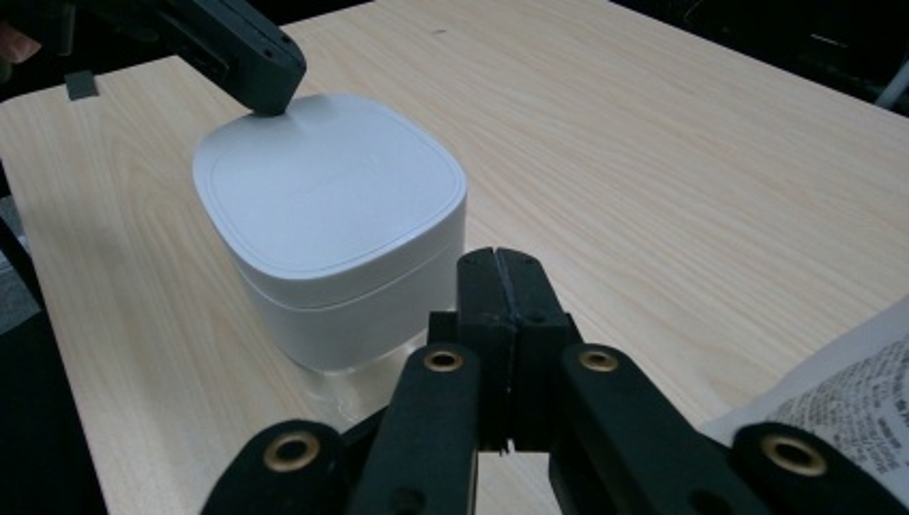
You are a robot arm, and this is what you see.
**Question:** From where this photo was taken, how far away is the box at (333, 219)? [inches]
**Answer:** 5.2

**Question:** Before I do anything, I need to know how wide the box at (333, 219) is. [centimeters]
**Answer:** 7.1

